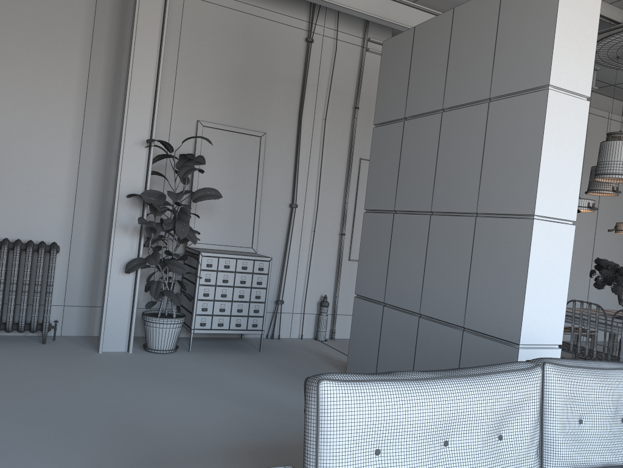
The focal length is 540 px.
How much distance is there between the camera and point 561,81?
3.42m

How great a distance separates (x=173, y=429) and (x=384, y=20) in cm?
495

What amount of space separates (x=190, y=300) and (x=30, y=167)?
2.05 meters

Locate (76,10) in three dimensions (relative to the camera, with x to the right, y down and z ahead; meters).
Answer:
(-2.37, -2.25, 5.45)

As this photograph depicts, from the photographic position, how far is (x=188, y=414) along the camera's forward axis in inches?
148

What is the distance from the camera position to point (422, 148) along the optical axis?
14.7 feet

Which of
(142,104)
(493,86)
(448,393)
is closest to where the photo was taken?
(448,393)

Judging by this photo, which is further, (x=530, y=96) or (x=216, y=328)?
(x=216, y=328)

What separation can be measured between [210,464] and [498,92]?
9.98ft

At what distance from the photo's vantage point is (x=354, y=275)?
23.1ft

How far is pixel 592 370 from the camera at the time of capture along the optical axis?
2.30 m

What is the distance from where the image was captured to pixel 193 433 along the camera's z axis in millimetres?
3441

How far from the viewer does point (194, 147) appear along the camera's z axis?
605 cm

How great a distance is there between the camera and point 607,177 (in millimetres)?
5497

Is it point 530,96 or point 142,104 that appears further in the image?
point 142,104

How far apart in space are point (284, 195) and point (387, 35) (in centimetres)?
257

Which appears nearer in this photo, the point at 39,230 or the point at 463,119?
the point at 463,119

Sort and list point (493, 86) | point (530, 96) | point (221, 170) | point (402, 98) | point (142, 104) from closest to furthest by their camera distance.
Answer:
point (530, 96) < point (493, 86) < point (402, 98) < point (142, 104) < point (221, 170)

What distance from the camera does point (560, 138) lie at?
3451mm

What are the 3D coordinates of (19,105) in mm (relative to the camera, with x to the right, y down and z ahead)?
(-2858, -1252, 5275)

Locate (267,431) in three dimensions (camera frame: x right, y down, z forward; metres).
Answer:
(-0.29, 1.32, 3.61)

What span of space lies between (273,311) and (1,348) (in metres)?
2.89

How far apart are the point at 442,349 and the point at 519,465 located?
2.04 m
